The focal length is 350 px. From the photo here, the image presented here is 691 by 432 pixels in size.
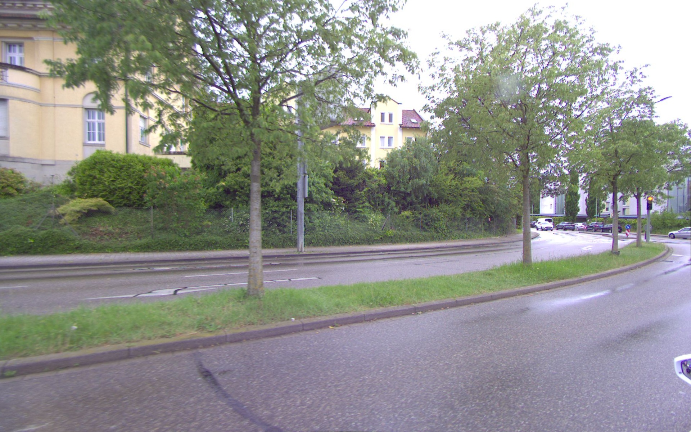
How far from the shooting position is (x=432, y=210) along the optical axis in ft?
78.2

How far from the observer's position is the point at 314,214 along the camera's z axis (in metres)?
17.9

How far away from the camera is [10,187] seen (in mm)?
14127

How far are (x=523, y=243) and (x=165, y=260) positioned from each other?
36.2 ft

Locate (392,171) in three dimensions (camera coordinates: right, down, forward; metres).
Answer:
(2.89, -2.95, 23.05)

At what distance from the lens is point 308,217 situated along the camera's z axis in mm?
18272

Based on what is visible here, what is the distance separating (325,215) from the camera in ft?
60.6

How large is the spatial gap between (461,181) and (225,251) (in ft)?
58.2

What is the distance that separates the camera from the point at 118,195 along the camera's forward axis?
15.1 metres

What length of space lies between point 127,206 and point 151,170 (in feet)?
9.60

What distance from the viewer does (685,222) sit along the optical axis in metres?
47.6

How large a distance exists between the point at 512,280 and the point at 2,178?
1861 cm

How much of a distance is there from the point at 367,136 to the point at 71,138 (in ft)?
63.1

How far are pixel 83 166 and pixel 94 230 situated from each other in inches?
124

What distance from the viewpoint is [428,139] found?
907cm

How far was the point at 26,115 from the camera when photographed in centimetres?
1776

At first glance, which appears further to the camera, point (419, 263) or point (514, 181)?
point (419, 263)

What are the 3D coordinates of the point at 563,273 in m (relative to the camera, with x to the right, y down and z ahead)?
(5.52, 1.35, 9.09)

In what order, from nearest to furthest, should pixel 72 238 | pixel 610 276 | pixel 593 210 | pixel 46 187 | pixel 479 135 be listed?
pixel 479 135, pixel 610 276, pixel 72 238, pixel 46 187, pixel 593 210

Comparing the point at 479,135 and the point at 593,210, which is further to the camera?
the point at 593,210

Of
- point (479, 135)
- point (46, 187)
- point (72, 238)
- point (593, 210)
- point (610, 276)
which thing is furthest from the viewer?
point (593, 210)

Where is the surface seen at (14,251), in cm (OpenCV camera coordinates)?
(-1099, 103, 1169)
